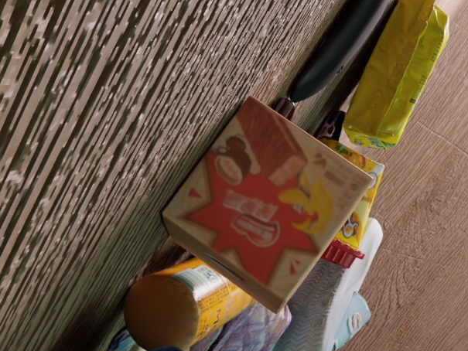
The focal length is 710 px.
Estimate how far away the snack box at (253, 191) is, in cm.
45.8
